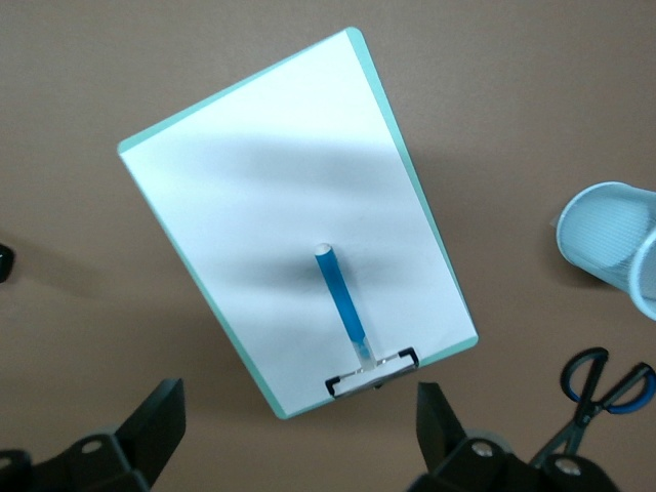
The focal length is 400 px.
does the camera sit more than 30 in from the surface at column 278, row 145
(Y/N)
N
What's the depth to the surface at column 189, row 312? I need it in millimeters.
Estimated at 379 mm.
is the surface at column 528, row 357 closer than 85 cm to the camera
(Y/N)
Y
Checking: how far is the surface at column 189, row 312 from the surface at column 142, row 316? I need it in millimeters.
Approximately 45 mm.
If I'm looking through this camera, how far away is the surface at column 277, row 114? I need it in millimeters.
Depth: 325 mm.
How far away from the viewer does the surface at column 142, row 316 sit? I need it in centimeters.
Somewhere near 38.0 cm.
